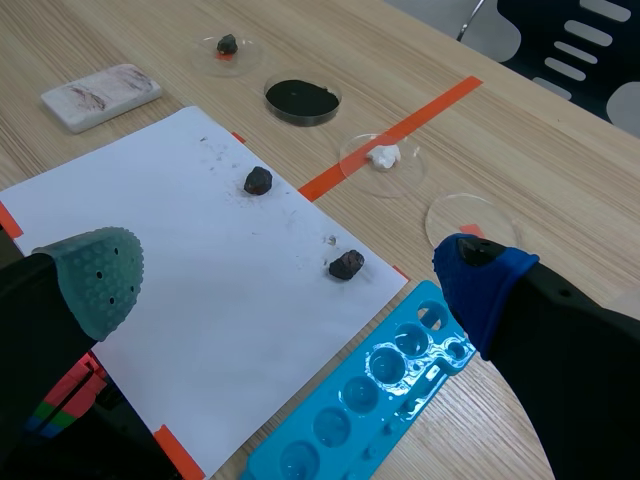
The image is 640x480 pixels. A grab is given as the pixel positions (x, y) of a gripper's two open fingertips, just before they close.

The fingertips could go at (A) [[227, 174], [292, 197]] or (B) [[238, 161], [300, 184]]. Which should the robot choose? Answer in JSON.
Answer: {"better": "A", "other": "slips"}

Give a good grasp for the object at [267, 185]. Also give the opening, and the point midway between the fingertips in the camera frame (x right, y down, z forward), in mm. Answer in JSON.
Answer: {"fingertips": [[252, 160], [266, 210]], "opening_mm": 64, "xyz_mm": [-63, -50, 367]}

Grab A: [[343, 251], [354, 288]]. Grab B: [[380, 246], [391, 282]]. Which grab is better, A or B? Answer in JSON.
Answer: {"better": "A", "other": "misses"}

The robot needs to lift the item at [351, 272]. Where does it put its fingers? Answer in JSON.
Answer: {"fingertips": [[339, 250], [353, 290]]}

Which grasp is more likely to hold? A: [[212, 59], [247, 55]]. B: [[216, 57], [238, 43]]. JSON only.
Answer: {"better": "B", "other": "misses"}

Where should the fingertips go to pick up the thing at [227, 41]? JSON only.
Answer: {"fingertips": [[210, 52], [245, 49]]}

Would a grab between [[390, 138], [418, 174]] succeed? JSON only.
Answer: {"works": false, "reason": "slips"}

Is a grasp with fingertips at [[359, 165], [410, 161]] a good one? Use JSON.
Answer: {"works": true}

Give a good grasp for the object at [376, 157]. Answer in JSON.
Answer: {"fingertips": [[372, 143], [397, 179]]}

